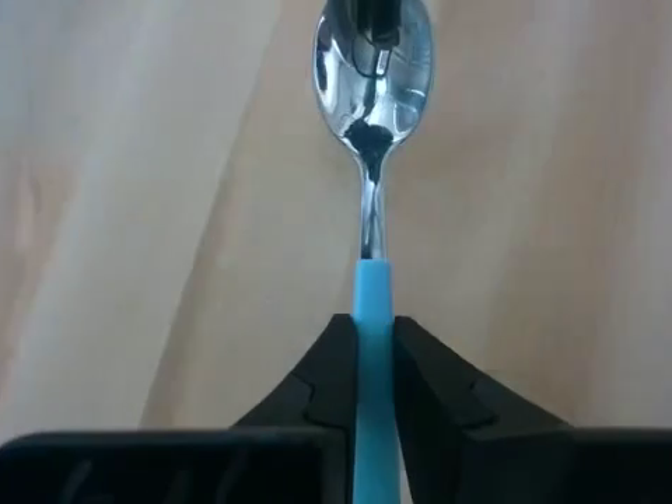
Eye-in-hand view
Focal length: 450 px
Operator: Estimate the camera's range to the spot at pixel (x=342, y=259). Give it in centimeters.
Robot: 13.4 cm
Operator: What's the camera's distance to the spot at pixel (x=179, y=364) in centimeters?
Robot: 13.2 cm
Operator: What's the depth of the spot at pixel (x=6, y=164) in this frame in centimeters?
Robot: 13.7 cm
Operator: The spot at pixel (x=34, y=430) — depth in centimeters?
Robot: 13.0 cm
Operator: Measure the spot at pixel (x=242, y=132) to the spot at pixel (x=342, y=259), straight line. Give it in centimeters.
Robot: 4.9 cm
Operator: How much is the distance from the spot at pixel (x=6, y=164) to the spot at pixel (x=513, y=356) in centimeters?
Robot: 16.3 cm
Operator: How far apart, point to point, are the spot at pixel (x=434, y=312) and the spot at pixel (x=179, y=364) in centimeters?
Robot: 7.6 cm
